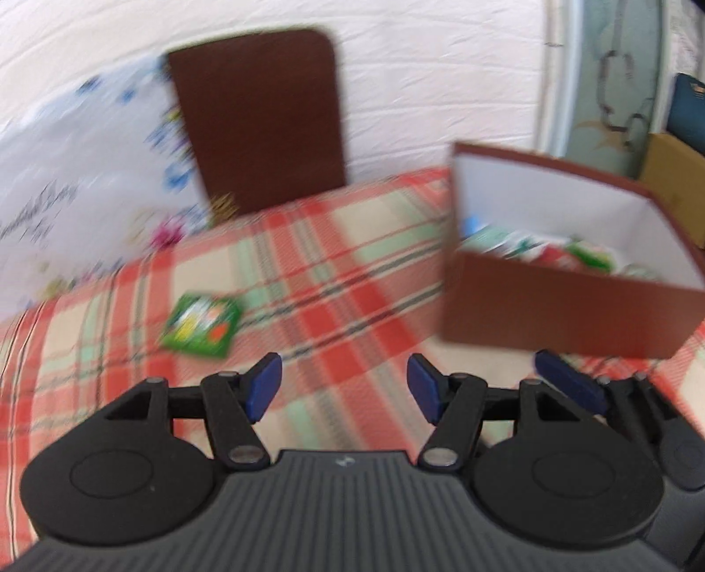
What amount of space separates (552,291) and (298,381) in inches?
7.62

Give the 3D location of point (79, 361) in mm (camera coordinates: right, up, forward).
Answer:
(-269, -80, 249)

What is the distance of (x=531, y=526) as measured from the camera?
37 mm

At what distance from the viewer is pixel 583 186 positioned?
0.284m

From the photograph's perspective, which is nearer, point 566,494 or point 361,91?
point 566,494

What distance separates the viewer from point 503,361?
0.239 m

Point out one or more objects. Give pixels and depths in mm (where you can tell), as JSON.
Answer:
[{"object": "small green packet", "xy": [202, 324], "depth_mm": 261}, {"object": "brown open box", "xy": [569, 282], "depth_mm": 174}, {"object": "cardboard box", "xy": [674, 176]}]

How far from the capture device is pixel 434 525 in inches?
1.67

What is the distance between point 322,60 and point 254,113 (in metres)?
0.107

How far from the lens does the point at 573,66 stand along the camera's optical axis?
0.445 metres

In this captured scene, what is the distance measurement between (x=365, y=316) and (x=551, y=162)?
0.840 ft

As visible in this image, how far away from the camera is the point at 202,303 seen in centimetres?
27.7

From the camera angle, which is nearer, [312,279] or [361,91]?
[312,279]

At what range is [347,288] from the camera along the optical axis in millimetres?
306

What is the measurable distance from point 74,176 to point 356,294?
0.357 metres

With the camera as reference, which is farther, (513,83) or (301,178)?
(513,83)

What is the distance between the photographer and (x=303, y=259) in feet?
1.105

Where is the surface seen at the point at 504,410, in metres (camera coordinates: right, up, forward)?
(0.048, -0.038, 0.084)
